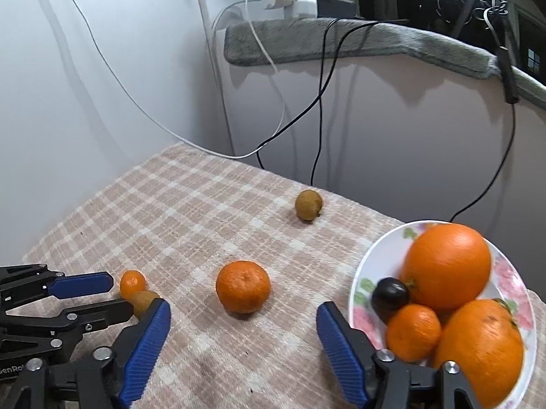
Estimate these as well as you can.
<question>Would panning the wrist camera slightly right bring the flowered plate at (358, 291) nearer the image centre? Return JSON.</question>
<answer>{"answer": "yes"}</answer>
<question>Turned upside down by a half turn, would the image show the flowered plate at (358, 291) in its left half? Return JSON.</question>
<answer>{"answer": "yes"}</answer>
